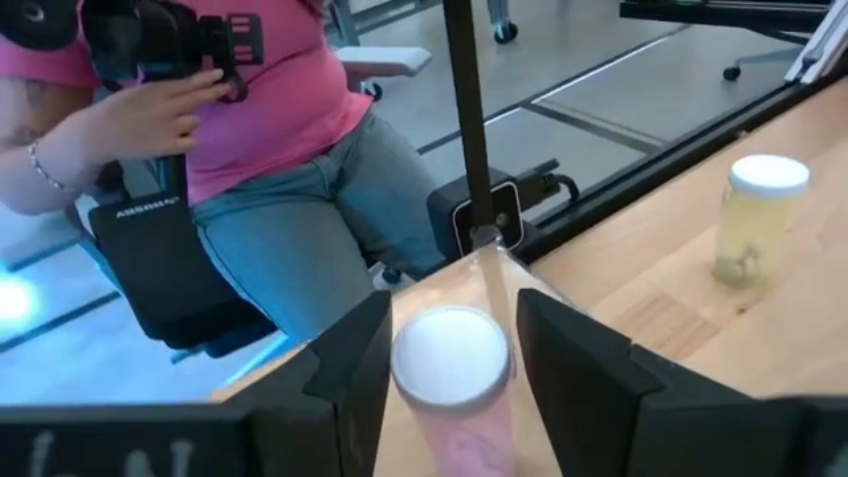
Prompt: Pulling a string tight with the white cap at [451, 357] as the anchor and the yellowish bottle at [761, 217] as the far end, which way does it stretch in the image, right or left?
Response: Right

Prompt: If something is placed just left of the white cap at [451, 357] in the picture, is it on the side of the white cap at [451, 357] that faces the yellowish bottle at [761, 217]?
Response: No

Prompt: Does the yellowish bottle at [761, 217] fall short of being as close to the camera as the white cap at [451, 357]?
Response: Yes

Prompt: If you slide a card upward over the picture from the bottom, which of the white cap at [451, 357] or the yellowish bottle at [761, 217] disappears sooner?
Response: The white cap

